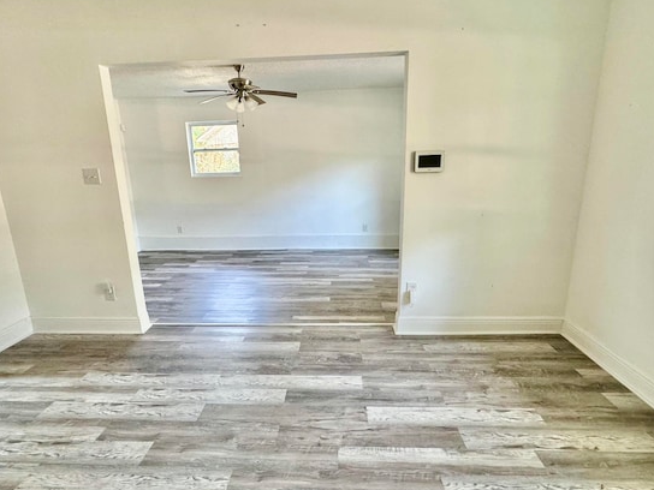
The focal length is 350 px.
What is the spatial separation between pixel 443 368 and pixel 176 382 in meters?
1.80

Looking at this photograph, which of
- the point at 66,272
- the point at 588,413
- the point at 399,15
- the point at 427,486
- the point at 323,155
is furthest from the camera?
the point at 323,155

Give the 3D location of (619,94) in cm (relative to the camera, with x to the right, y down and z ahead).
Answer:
(183, -94, 225)

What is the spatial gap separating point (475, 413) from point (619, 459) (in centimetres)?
62

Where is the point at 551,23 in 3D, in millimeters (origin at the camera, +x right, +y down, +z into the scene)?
(1479, -1461, 2380)

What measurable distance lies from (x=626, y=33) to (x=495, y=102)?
0.76 meters

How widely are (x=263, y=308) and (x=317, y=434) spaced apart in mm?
1831

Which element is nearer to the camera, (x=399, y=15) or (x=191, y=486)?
(x=191, y=486)

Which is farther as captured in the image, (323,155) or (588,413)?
(323,155)

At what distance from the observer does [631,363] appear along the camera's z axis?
2.13 meters

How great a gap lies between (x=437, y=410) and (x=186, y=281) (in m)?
3.43

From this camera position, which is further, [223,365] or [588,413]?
[223,365]

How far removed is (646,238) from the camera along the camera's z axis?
205 cm

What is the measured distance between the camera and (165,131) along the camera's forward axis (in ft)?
19.2

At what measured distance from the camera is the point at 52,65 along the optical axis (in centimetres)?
251

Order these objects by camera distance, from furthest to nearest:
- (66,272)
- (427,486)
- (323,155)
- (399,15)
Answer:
(323,155) > (66,272) > (399,15) > (427,486)

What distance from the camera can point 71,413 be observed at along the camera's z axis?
194 centimetres

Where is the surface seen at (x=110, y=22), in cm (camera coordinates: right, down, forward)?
(-152, -155, 245)

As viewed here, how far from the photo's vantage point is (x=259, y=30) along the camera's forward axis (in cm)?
244

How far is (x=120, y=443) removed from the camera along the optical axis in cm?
171

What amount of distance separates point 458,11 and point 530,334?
7.96 ft

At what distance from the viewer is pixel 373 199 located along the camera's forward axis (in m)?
5.89

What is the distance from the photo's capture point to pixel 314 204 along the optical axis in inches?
234
